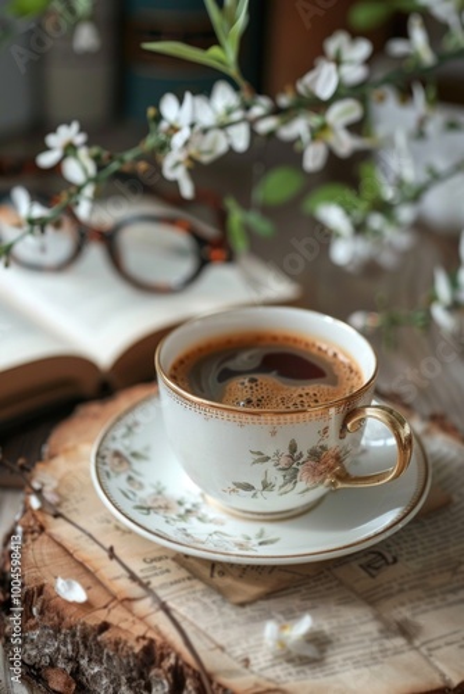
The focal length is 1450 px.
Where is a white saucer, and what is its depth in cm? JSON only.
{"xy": [234, 537], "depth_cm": 57.4}
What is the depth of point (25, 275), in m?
0.856
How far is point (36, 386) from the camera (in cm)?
72.7
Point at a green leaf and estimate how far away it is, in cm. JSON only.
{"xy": [186, 53], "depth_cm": 62.4}
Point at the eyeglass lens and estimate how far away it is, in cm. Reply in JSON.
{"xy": [156, 253], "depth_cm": 87.4}
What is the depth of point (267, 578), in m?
0.570
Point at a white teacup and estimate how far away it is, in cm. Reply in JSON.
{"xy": [272, 437], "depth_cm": 55.5}
